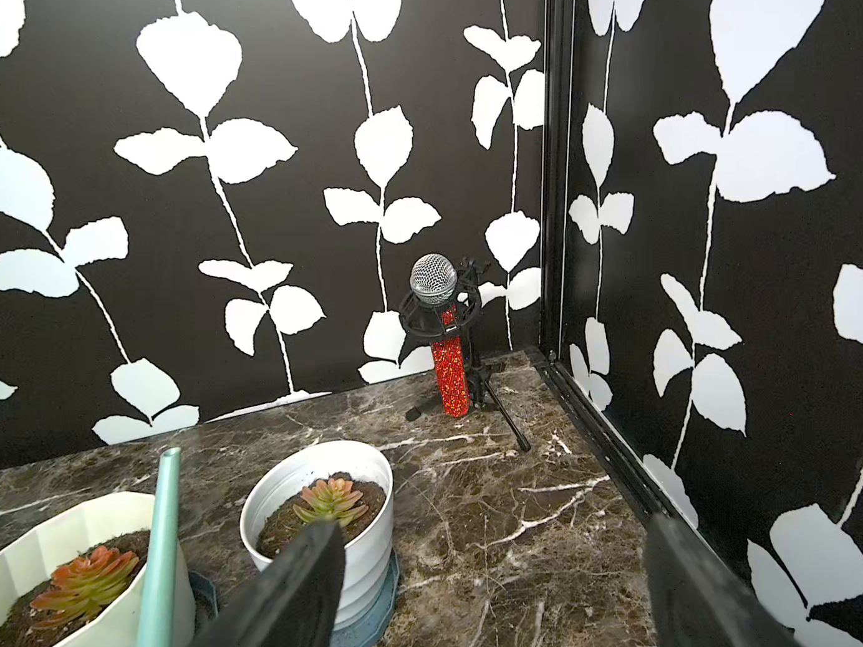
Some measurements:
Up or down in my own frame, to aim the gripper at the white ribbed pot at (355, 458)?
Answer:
down
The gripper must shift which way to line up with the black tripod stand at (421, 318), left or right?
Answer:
left
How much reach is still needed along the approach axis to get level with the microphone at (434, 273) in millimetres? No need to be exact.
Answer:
353 mm
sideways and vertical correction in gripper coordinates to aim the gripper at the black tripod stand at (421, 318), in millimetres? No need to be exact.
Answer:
left 80 mm, down 147 mm
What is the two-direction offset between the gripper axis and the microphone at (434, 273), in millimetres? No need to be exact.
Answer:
left 62 mm, down 95 mm
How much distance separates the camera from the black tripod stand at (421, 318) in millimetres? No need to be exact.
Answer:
479 mm
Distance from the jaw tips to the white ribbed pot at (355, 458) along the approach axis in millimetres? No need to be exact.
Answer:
256 mm
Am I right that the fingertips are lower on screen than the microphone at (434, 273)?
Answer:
yes
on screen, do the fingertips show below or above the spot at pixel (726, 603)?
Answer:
above
